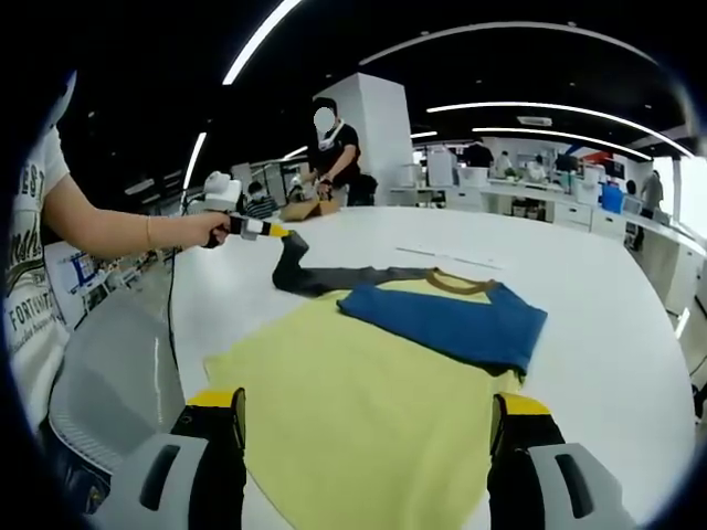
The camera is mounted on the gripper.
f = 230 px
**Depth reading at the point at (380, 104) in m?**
2.45 m.

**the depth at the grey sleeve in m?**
0.51 m.

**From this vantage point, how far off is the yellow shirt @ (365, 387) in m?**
0.23 m.

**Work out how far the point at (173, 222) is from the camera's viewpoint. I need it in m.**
0.28 m.

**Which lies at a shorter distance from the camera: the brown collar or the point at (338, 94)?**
The brown collar.

